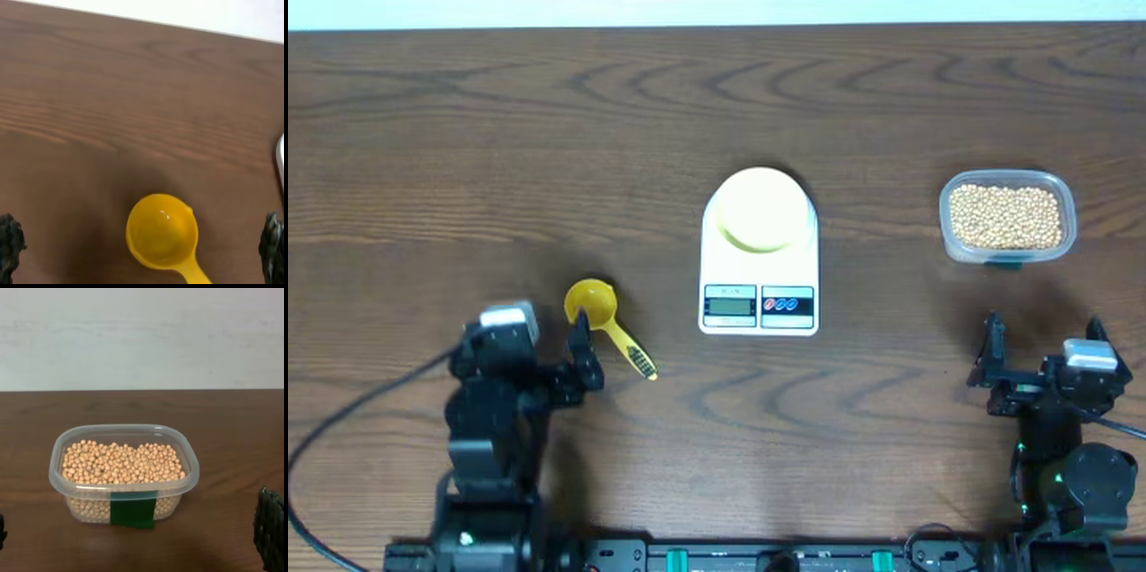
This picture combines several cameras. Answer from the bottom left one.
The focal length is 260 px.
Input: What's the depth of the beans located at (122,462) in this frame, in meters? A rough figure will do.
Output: 0.30 meters
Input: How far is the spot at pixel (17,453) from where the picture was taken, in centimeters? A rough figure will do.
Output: 39 centimeters
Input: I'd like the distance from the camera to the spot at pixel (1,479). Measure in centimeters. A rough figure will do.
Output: 34 centimeters
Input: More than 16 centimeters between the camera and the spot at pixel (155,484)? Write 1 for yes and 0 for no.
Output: 1
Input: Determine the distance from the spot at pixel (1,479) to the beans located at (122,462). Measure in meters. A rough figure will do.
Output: 0.18 meters
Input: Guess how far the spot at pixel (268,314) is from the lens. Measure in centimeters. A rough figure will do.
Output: 58 centimeters
